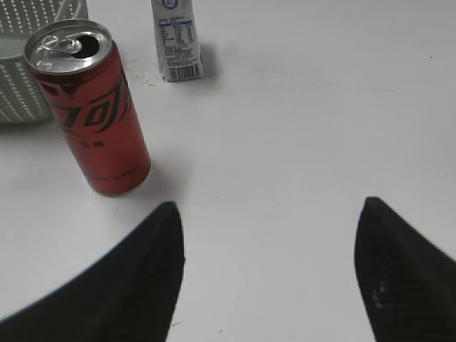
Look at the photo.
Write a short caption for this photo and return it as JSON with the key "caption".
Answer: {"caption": "A red can on a white tabletop, seen between dark gripper fingers"}
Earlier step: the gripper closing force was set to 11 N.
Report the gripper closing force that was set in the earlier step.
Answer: 11 N
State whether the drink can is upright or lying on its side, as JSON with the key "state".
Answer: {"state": "upright"}
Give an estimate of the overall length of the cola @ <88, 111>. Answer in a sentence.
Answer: The physical length of the cola @ <88, 111> comes to roughly 5.8 inches.
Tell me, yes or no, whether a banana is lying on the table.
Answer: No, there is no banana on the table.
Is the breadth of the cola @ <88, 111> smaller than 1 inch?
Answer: no
